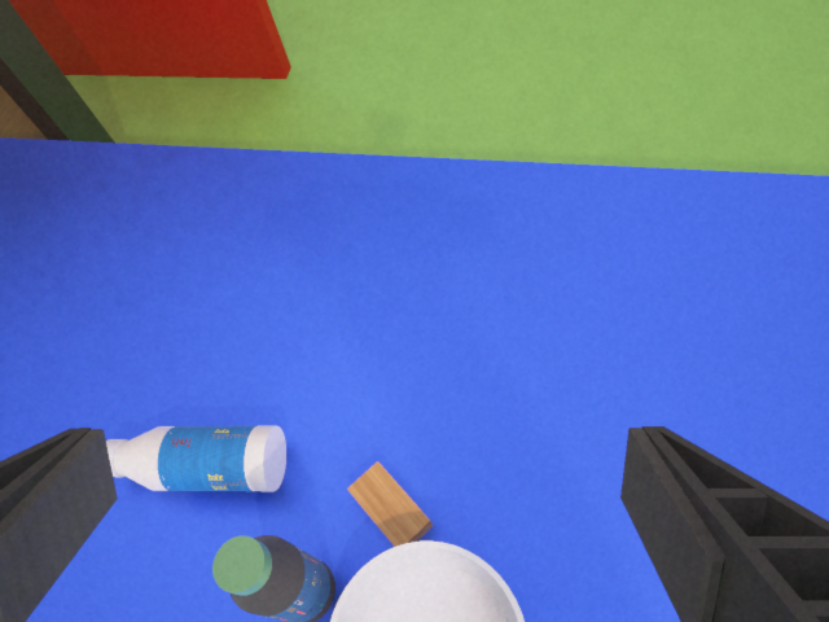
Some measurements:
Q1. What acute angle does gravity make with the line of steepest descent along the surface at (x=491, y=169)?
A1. 90 deg

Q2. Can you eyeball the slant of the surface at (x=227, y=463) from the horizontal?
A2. 25 deg

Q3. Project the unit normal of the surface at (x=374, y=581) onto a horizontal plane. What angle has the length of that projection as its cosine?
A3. 6 deg

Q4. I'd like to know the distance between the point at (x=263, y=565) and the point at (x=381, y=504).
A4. 133 millimetres

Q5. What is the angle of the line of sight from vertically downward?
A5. 31 deg

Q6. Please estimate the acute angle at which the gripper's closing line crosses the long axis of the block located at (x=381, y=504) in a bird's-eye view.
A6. 48 deg

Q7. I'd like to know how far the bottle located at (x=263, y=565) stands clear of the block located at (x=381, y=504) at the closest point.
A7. 46 millimetres

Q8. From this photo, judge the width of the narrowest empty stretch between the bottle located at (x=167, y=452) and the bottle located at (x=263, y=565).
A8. 50 millimetres

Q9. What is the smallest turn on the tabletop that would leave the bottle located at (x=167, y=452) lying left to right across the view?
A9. 2 deg

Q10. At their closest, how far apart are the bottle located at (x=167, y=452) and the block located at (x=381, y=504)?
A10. 58 millimetres

